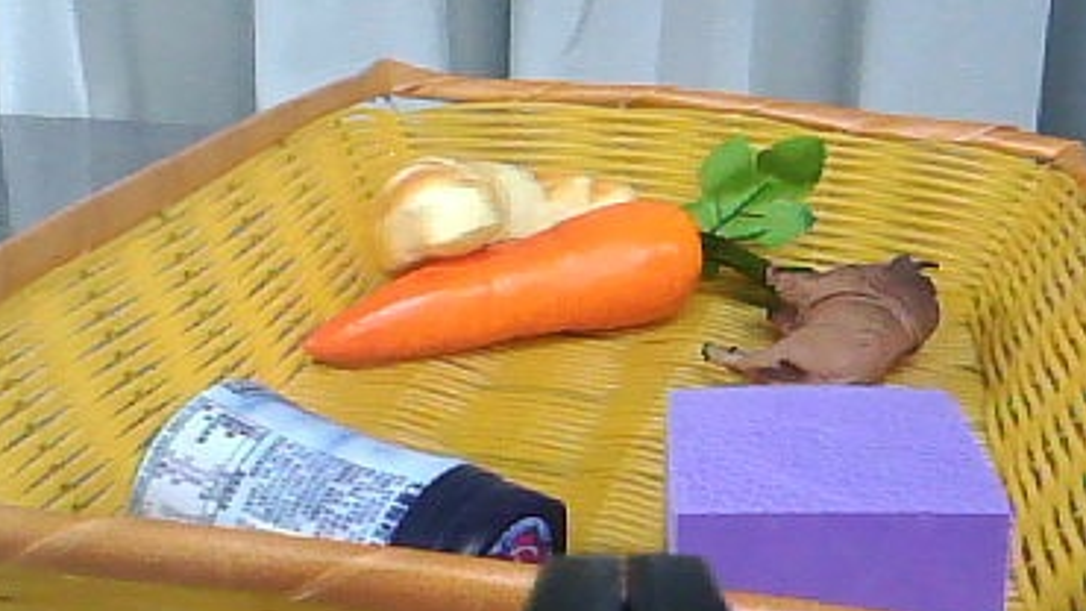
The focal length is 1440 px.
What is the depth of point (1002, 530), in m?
0.258
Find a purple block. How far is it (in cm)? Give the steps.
Pixel: (855, 497)
Edges: (670, 474), (1011, 514)
Apparent size = √((1011 − 670)² + (514 − 474)²) = 343 px
Real size ≈ 6.2 cm
Depth = focal length × real size ÷ apparent size = 1440 × 6.2 ÷ 343 = 26.0 cm
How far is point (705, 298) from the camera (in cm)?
52.4
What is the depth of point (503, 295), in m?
0.460
